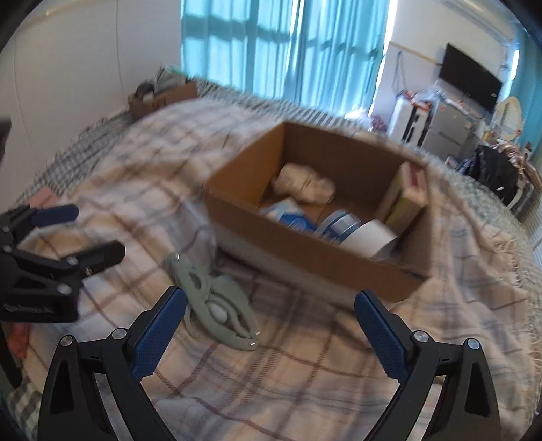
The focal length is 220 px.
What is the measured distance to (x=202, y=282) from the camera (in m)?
0.200

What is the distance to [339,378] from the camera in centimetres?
15.9

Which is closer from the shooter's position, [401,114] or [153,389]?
[153,389]

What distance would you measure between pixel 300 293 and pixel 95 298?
207 millimetres

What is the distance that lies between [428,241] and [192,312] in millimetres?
237

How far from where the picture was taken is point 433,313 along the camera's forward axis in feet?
0.598

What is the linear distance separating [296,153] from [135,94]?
60.3cm

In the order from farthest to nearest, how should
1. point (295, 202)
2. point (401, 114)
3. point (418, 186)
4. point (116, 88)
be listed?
1. point (401, 114)
2. point (116, 88)
3. point (295, 202)
4. point (418, 186)

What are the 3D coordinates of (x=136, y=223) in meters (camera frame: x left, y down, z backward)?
(0.153, 0.002, -0.211)

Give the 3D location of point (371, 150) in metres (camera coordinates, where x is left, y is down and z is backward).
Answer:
(-0.136, -0.095, -0.259)

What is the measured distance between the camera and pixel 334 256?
0.510 feet

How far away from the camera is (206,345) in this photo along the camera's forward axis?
7.04 inches

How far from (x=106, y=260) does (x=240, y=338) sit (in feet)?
0.463

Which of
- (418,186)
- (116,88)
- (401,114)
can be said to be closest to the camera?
(418,186)

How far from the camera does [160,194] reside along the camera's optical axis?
0.876ft

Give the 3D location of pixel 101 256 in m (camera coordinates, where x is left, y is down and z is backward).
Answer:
(0.111, 0.022, -0.107)

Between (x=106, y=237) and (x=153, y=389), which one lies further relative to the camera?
(x=106, y=237)

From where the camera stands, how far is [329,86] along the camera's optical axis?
196.6cm

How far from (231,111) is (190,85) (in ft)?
0.764

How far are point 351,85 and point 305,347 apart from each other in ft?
8.007

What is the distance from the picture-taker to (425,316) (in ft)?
0.597

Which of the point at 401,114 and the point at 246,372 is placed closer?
the point at 246,372

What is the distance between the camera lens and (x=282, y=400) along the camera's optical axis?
137mm
